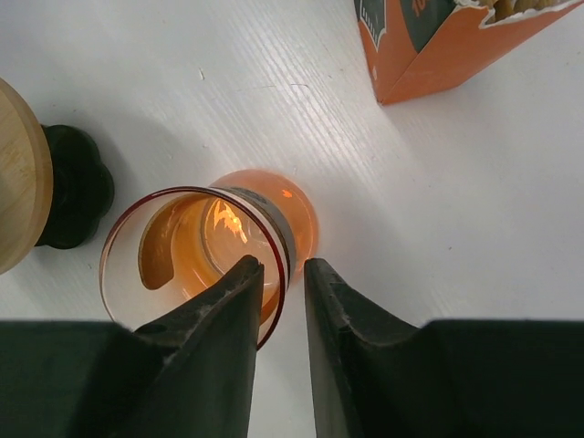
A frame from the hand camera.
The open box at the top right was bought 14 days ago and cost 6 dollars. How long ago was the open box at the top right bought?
14 days ago.
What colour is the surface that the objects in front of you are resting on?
The surface is white or pale grey.
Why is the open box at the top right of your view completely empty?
It isn't empty; pale, thin-edged contents can be seen inside it.
does the gripper need to shift right to line up with the orange coffee filter box seen at (438, 46)
(Y/N)
Y
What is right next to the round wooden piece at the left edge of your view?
A dark object with a scalloped edge.
tcp to the orange coffee filter box seen at (438, 46) along the approach axis, how far
Answer in mm.
60 mm
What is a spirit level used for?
A spirit level is used to check whether a surface is perfectly horizontal or vertical.
